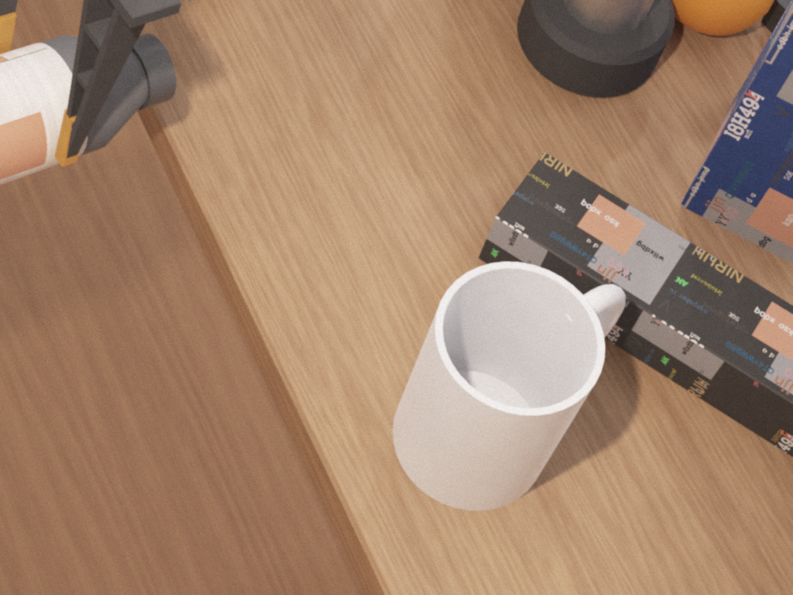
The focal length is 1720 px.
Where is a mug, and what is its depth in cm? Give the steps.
Pixel: (510, 362)
Edges: (420, 350), (576, 413)
Size in pixels = sqrt((576 - 420)^2 + (413 - 350)^2) = 168 px
True size: about 6.8 cm
Distance = focal length * true size / size in pixels = 1720 * 6.8 / 168 = 69.6 cm
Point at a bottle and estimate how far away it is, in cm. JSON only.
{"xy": [47, 97], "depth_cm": 68.5}
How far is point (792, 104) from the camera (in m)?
0.77
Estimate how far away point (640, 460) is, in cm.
78.3
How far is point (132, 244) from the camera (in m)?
1.64
